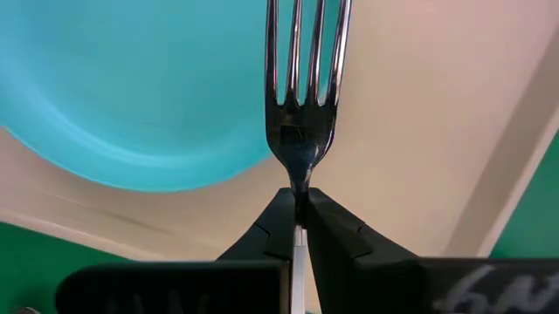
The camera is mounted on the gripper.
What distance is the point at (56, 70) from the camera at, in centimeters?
20.3 cm
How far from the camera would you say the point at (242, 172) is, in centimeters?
22.8 cm
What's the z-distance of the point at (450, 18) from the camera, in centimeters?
20.6 cm
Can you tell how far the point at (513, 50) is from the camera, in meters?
0.210 m
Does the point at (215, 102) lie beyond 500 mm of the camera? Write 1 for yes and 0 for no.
0
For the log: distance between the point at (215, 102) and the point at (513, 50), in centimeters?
22.6 cm
